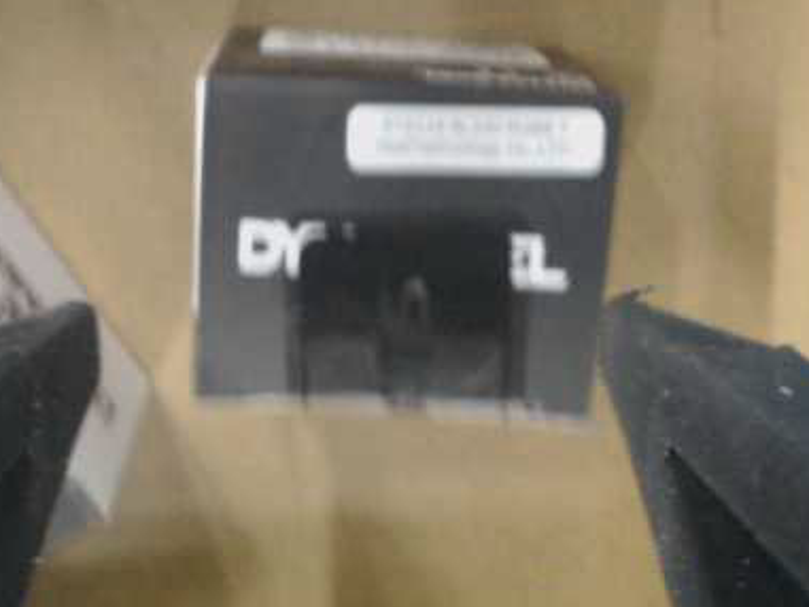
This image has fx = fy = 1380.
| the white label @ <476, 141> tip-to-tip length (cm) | 3.5 |
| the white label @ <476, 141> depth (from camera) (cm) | 18.8 |
